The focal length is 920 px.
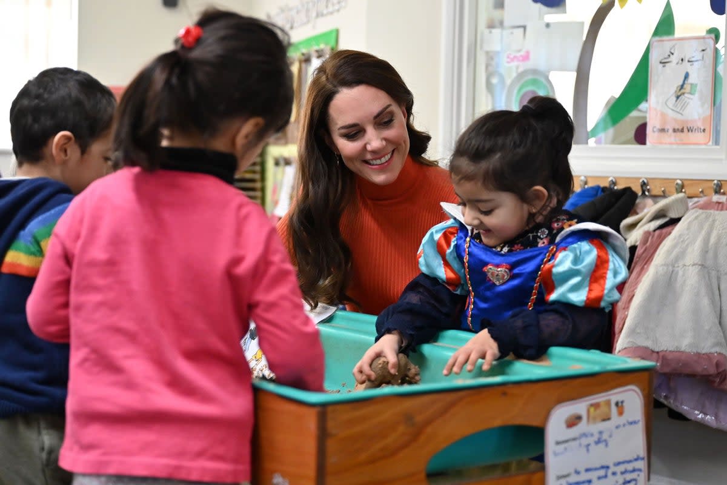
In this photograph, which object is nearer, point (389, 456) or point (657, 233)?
point (389, 456)

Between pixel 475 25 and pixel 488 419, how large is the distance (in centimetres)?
234

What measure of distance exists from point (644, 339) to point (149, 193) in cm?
137

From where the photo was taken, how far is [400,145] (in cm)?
205

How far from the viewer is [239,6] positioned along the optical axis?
176 inches

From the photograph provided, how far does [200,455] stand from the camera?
1001 mm

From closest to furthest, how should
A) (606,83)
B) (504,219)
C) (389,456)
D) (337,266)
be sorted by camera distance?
(389,456) < (504,219) < (337,266) < (606,83)

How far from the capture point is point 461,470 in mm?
1181

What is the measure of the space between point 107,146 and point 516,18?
1901mm

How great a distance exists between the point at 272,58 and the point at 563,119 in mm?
629

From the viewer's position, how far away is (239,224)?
1050mm

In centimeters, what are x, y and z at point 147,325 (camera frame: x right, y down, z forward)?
(-24, 9, 102)

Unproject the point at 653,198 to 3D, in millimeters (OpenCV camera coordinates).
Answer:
(800, -121, 2525)

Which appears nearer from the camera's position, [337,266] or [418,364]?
[418,364]

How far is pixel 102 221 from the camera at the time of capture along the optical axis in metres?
1.06

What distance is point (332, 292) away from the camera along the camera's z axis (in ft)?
6.46

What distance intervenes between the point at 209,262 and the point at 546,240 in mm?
670

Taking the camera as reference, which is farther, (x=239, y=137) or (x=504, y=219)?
(x=504, y=219)

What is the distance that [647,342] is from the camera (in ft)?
6.79

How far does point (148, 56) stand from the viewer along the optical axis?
4.36 m

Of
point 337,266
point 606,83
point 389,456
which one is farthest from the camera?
point 606,83

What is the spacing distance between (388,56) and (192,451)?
246 centimetres

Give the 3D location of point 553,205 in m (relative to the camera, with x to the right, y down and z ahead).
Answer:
(0.31, -0.06, 1.51)
